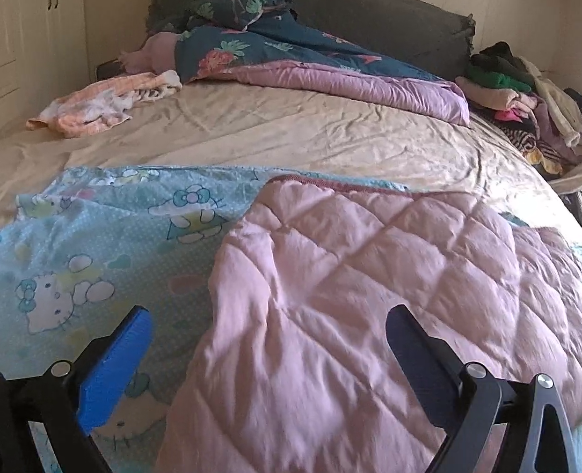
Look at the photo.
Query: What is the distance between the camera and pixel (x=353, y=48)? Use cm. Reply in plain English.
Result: The camera is separated from pixel (x=353, y=48) by 103.5 cm.
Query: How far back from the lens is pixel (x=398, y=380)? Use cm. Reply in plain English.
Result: Pixel (x=398, y=380) is at a depth of 13.8 cm.
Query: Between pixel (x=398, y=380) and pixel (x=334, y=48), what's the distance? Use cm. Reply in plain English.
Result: The actual distance between pixel (x=398, y=380) and pixel (x=334, y=48) is close to 124.8 cm.
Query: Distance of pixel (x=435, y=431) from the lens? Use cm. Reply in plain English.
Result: The camera is separated from pixel (x=435, y=431) by 11.2 cm.
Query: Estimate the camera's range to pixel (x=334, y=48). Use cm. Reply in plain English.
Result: Along the camera's viewing axis, pixel (x=334, y=48) is 102.3 cm out.
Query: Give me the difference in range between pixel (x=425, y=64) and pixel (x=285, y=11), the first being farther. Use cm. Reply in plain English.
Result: How much farther pixel (x=425, y=64) is than pixel (x=285, y=11) from the camera: 41.9 cm.
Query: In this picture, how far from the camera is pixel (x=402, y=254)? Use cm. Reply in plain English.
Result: Pixel (x=402, y=254) sits 21.5 cm from the camera.
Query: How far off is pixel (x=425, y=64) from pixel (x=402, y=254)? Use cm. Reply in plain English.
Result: The distance of pixel (x=402, y=254) from pixel (x=425, y=64) is about 182.1 cm.
